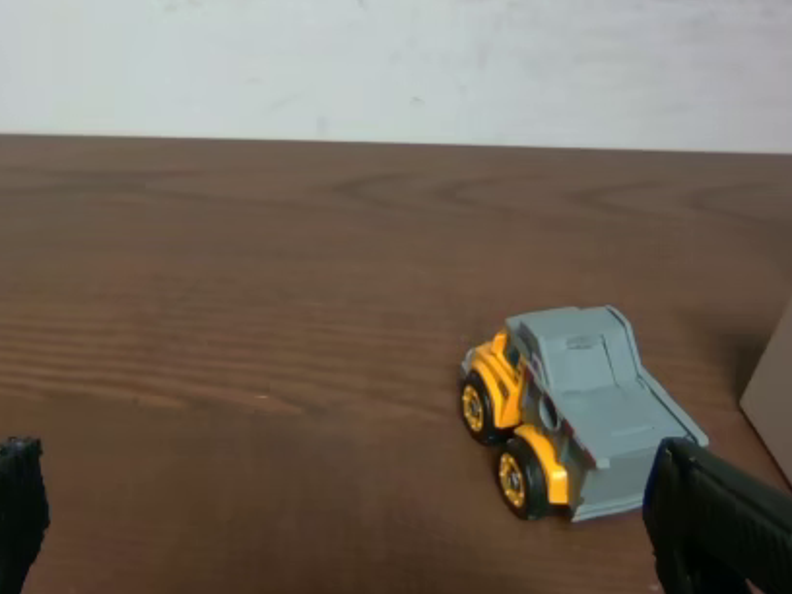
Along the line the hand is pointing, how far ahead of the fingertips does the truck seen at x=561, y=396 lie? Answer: Approx. 128 millimeters.
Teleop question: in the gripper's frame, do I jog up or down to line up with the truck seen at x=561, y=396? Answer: You'd move down.
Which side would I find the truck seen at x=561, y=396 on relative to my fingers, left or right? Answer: Right for the truck seen at x=561, y=396.
